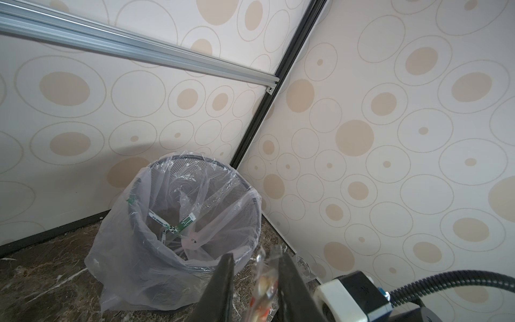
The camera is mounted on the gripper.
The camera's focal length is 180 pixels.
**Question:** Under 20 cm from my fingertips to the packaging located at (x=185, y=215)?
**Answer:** no

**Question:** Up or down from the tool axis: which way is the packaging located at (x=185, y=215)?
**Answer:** down

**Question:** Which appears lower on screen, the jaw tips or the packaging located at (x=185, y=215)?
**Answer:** the jaw tips

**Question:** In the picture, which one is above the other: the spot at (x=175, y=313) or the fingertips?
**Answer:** the fingertips

